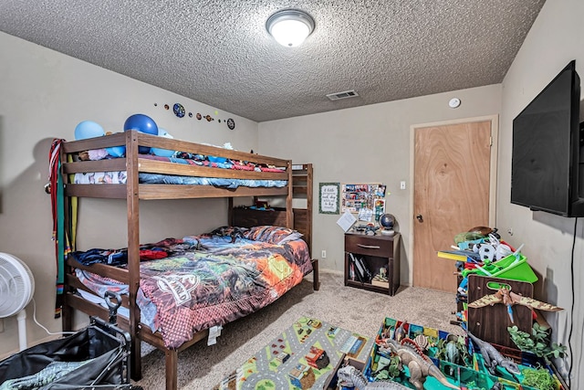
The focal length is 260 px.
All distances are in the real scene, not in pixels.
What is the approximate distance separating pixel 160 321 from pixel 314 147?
3.17 metres

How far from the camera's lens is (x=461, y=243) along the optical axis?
2180 mm

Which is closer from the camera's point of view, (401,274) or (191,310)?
(191,310)

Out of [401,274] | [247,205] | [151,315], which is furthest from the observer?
[247,205]

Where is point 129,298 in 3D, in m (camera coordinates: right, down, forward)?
(-1.10, 0.70, 1.77)

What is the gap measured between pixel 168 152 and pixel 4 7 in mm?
1335

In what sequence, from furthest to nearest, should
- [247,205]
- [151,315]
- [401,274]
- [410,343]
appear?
[247,205]
[401,274]
[151,315]
[410,343]

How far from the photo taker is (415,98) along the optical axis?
133 inches

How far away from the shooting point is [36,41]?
212 centimetres

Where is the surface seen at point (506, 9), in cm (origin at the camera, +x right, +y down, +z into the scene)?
(141, -122, 171)

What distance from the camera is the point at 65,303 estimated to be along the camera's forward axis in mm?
2252

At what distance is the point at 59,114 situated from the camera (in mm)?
2301

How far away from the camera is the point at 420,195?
11.1 ft

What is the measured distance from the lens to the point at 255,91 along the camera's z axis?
317cm

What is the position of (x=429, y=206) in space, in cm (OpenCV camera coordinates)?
(175, 15, 333)

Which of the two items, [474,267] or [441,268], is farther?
[441,268]

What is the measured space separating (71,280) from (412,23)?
3354 mm

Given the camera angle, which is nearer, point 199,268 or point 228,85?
point 199,268

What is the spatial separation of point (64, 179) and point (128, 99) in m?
1.05

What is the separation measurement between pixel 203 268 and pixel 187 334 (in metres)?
0.56

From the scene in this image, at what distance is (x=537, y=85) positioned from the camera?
174cm

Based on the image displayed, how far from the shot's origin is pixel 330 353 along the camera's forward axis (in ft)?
6.70

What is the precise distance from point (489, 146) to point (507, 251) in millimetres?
1830
